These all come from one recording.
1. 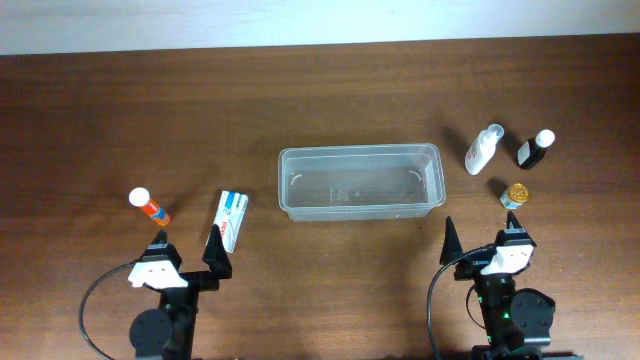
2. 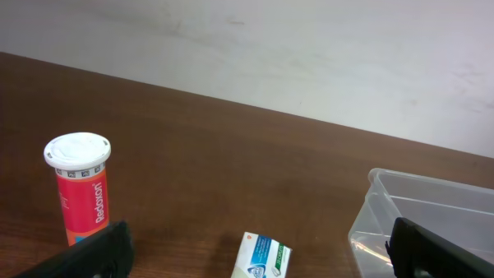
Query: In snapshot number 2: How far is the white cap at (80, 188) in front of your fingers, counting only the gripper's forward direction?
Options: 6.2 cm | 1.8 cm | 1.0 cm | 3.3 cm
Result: 6.2 cm
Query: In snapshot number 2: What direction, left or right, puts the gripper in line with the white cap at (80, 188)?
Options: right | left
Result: left
